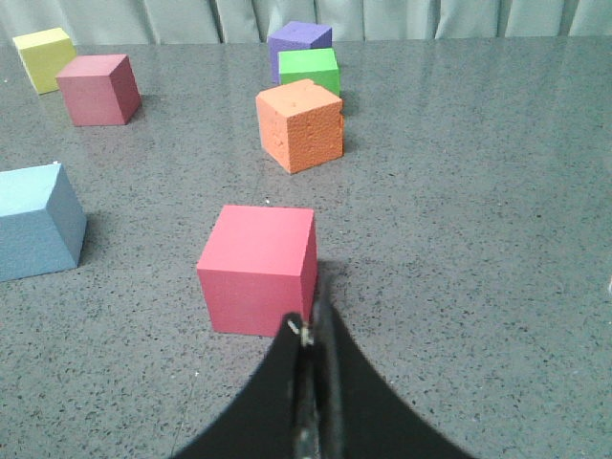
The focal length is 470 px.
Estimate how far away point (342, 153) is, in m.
0.47
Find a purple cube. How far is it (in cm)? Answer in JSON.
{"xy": [298, 35], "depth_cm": 57.2}
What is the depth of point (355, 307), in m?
0.32
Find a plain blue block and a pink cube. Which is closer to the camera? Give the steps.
Plain blue block: at (43, 222), depth: about 33.4 cm
Pink cube: at (258, 262), depth: about 27.3 cm
Depths: 27.3 < 33.4
Answer: pink cube
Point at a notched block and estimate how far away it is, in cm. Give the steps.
Position in the image: (298, 114)
Opposite edges: (292, 83), (312, 165)
Span in the image = sqrt((312 - 292)^2 + (165 - 83)^2) = 84 px
Actual span: about 8.1 cm
Depth = focal length * actual span / span in the image = 470 * 8.1 / 84 = 45.3 cm
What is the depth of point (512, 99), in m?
0.54
